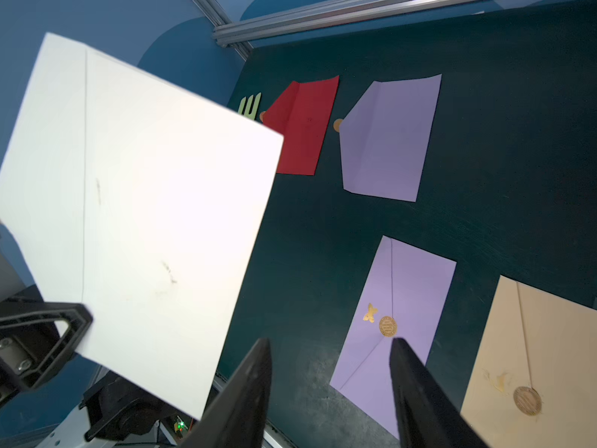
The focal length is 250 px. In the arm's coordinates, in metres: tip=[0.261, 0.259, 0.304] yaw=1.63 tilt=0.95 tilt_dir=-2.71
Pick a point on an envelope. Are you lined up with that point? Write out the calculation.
Envelope: at (139, 195)
Where the gripper would land if lowered vertically: (426, 335)
Offset right in the picture ≈ -0.124 m
Offset up in the picture ≈ 0.079 m
Picture right, in the arm's axes = (cos(yaw), sin(yaw)) = (cos(1.63), sin(1.63)) = (-0.059, 0.998)
Picture up, in the arm's axes = (-sin(yaw), cos(yaw)) = (-0.998, -0.059)
Move = offset right · picture right + offset up · picture up = -0.124 · (-0.059, 0.998) + 0.079 · (-0.998, -0.059) = (-0.072, -0.128) m
Target = tip + move = (0.261, 0.259) + (-0.072, -0.128) = (0.189, 0.131) m
Length of the move = √((-0.072)² + (-0.128)²) = 0.147 m
Lined up (within 0.02 m)? 0.147 ≥ 0.02, so no
